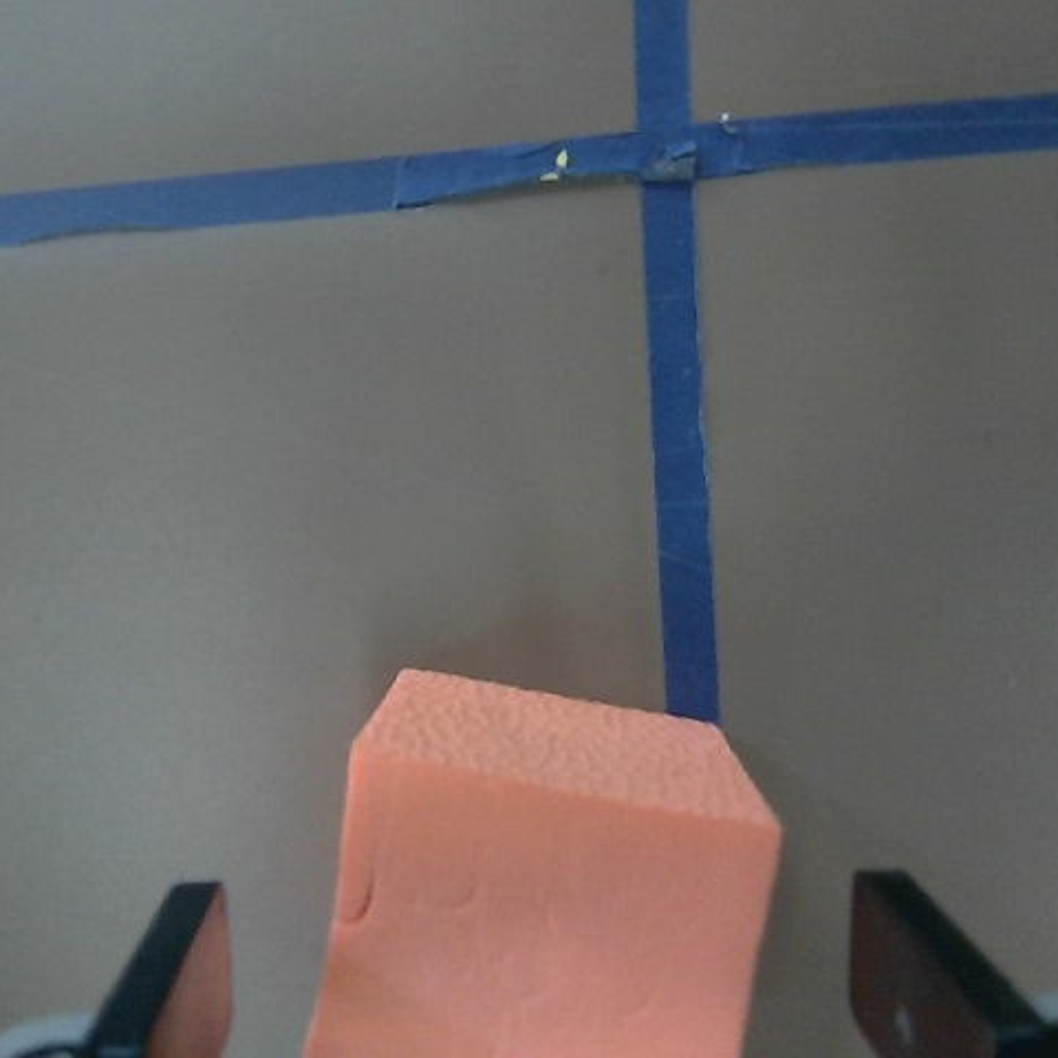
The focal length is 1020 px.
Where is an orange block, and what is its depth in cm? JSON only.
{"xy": [556, 860], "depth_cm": 13.4}
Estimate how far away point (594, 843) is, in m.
0.133
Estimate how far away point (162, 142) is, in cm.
19.3
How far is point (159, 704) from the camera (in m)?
0.199
